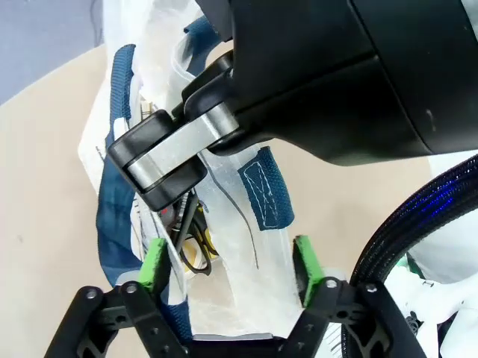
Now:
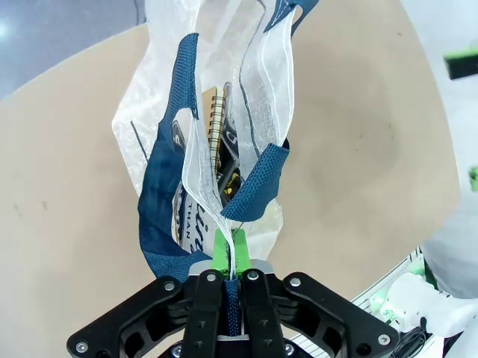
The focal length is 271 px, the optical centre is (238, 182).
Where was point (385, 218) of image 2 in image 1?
[362, 217]
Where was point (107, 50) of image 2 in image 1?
[67, 75]
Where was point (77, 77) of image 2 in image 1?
[39, 106]
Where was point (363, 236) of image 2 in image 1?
[341, 237]
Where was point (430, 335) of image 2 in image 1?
[422, 323]
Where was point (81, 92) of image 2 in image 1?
[44, 121]
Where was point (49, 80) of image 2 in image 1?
[12, 110]
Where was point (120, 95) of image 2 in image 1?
[83, 120]
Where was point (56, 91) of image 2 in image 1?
[19, 122]
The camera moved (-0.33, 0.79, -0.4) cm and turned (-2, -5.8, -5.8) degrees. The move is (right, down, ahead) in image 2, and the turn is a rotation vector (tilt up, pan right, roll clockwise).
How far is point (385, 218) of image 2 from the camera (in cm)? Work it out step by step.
Same point in image 1: (362, 217)
Lens distortion: too large to triangulate
Depth by eye ≈ 46.5 cm
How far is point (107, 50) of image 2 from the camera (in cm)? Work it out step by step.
Same point in image 1: (67, 75)
Lens distortion: too large to triangulate
Depth by eye ≈ 33.9 cm
